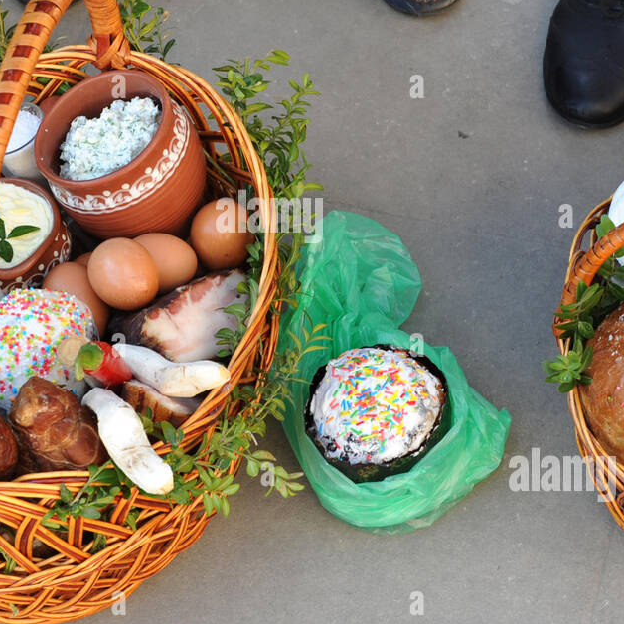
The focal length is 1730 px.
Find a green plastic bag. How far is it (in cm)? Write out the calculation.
Pixel: (364, 317)
Edge pixels: (330, 214), (428, 524)
Span in the image = sqrt((428 - 330)^2 + (524 - 214)^2) = 325 px
True span ≈ 23.6 cm
Distance from the camera = focal length * true span / span in the image = 1730 * 23.6 / 325 = 125.6 cm
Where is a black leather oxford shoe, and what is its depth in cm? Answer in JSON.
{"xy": [616, 23], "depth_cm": 137.2}
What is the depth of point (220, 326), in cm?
116.0
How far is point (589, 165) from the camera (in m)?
1.382
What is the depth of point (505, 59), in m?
1.444
